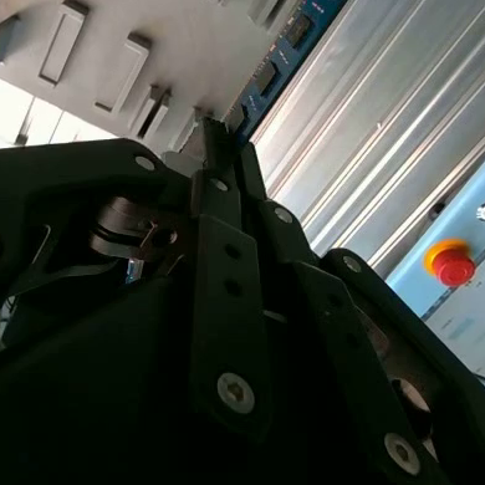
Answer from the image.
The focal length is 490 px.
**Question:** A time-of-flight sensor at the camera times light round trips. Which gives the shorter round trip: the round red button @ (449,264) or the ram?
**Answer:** the ram

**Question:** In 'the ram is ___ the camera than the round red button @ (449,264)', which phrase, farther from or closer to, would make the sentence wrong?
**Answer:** farther from

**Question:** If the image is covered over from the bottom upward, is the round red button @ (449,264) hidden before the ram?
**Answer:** yes

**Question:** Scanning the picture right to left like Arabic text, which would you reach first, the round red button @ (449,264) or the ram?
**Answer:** the round red button

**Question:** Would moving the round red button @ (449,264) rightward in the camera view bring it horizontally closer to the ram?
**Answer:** no

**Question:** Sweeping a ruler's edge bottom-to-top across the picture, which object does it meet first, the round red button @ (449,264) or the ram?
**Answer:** the round red button

